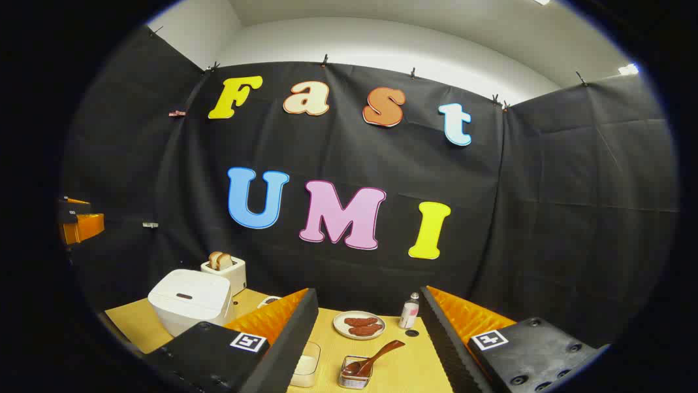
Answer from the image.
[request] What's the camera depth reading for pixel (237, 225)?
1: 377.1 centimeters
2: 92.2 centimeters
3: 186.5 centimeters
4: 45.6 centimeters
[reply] 2: 92.2 centimeters
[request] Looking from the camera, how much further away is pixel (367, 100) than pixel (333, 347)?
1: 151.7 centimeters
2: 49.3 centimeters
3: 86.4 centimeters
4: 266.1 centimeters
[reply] 2: 49.3 centimeters
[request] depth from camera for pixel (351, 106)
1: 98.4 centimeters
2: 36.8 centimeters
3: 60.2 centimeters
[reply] 1: 98.4 centimeters
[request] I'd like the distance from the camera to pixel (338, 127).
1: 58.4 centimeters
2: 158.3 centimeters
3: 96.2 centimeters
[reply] 3: 96.2 centimeters
